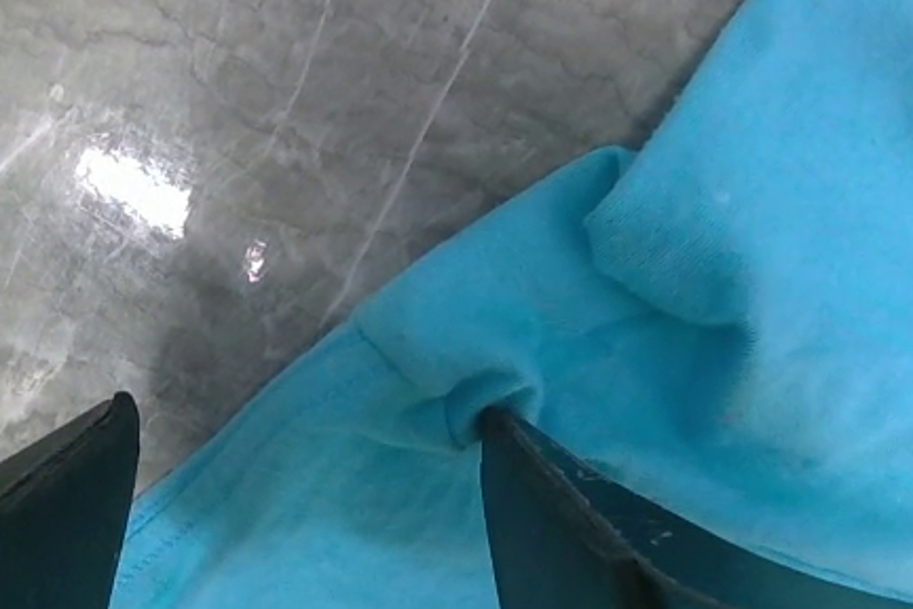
Query: If the gripper were to line up with the teal cloth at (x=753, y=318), would it shift left or right?
Result: Right
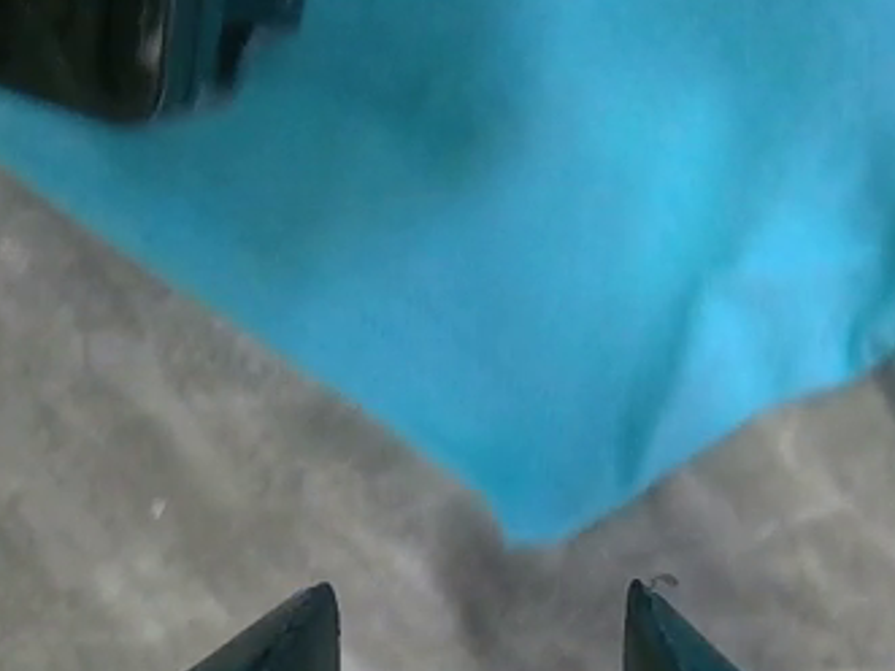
Query: If the gripper were to line up with the teal cloth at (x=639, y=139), would it shift left or right?
Result: Right
